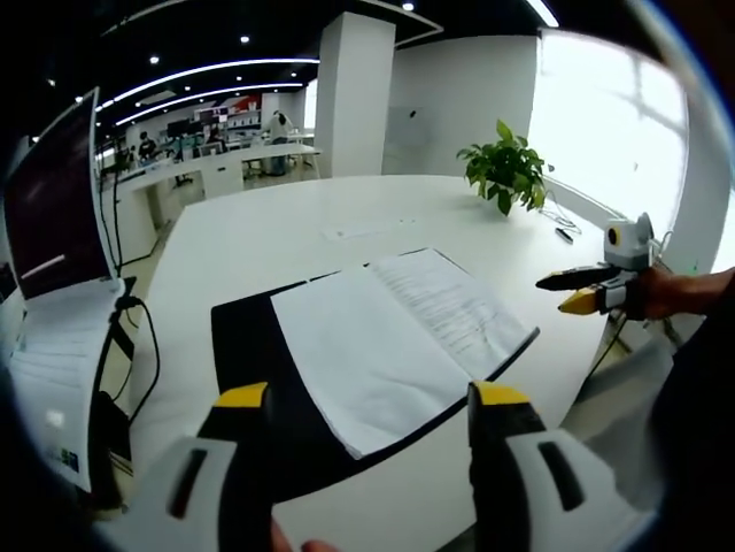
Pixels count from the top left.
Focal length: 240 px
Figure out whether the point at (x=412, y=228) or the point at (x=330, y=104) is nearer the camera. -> the point at (x=412, y=228)
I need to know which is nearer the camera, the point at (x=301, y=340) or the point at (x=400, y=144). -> the point at (x=301, y=340)
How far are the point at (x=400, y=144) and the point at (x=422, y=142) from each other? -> approximately 42 cm
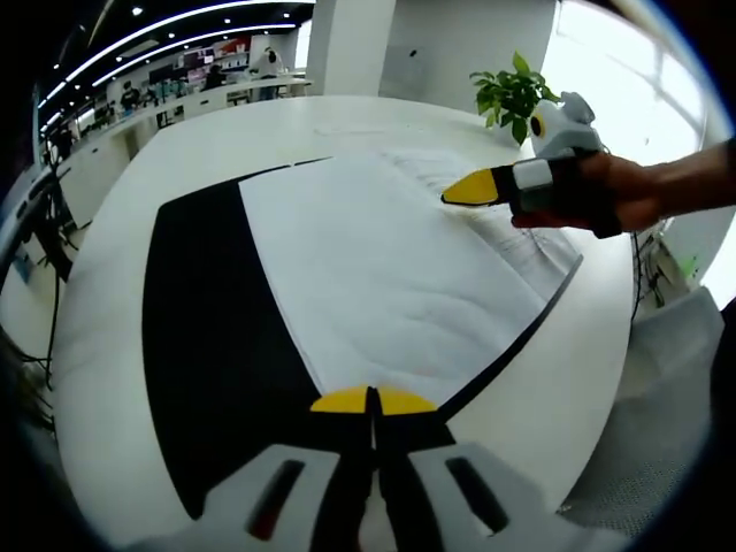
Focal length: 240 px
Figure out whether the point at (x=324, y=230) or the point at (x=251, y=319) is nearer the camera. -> the point at (x=251, y=319)
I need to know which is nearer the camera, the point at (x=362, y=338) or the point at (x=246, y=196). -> the point at (x=362, y=338)
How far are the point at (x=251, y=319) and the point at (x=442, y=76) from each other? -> approximately 321 cm
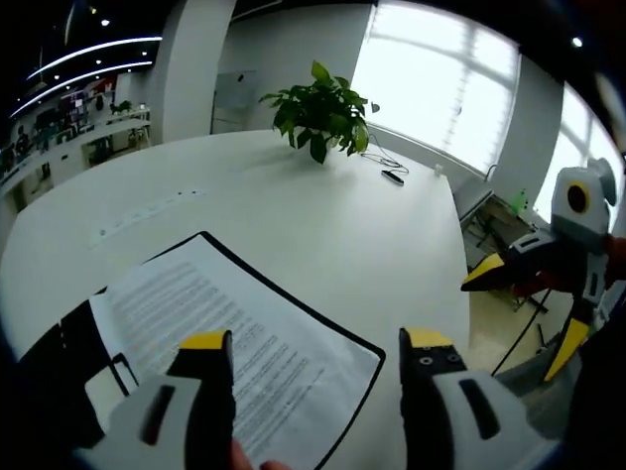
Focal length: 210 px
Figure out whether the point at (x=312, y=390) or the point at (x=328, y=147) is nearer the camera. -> the point at (x=312, y=390)
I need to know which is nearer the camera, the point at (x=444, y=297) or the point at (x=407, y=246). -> the point at (x=444, y=297)
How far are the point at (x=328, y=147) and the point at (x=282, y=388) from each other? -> approximately 68 cm
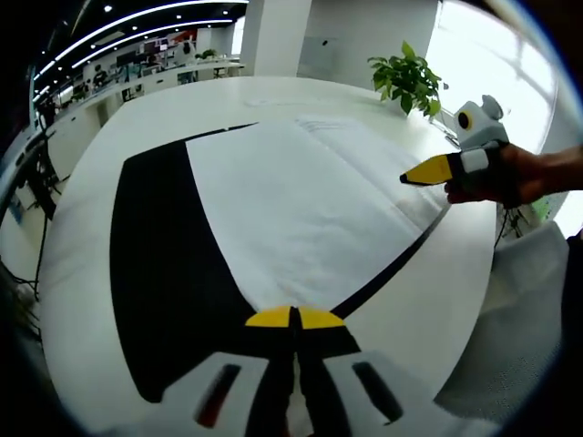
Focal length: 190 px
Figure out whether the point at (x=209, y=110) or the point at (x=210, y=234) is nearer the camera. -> the point at (x=210, y=234)
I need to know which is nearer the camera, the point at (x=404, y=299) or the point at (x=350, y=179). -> the point at (x=404, y=299)
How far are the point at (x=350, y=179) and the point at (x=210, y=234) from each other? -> approximately 17 cm
